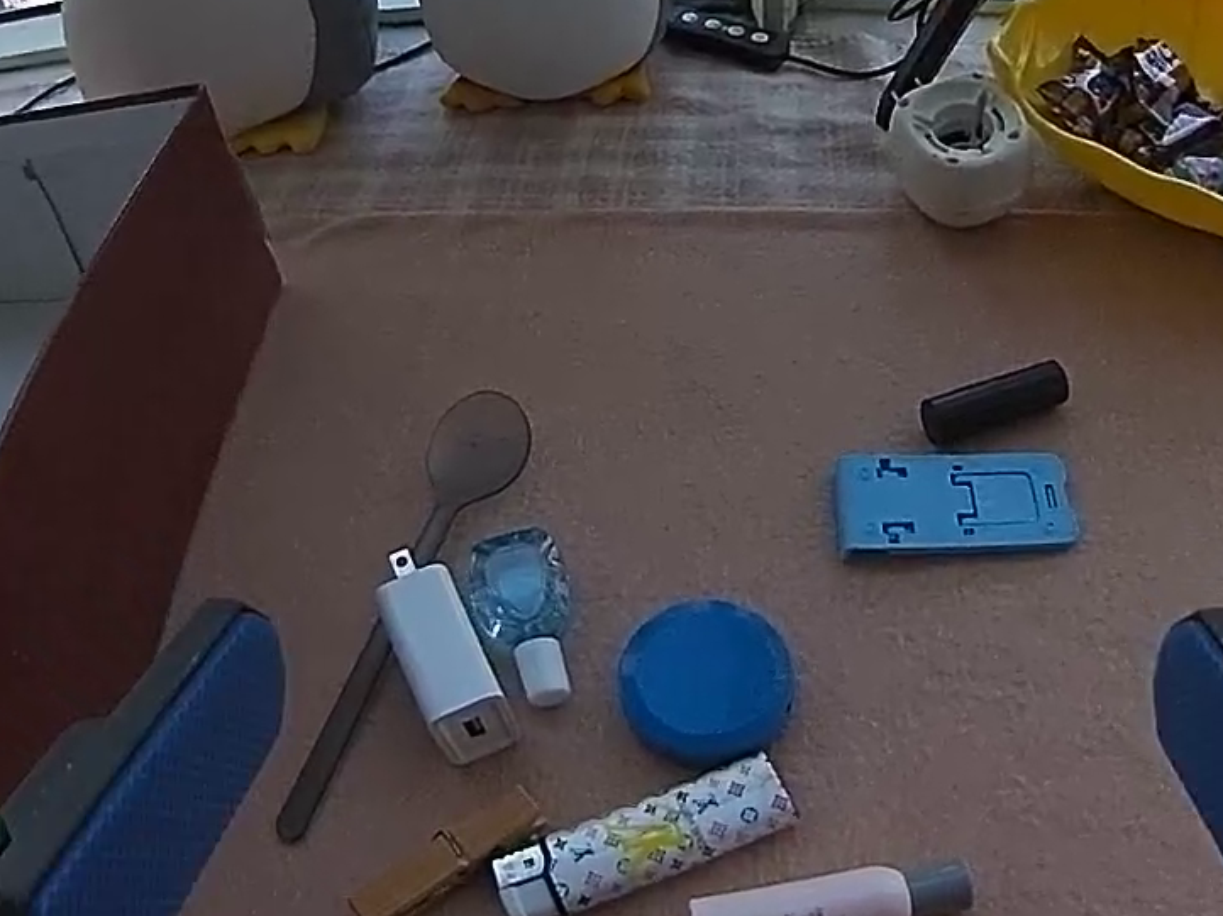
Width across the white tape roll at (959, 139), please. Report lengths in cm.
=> 5.7 centimeters
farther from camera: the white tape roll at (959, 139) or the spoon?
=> the white tape roll
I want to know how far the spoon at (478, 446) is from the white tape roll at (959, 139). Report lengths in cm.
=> 23.3 centimeters
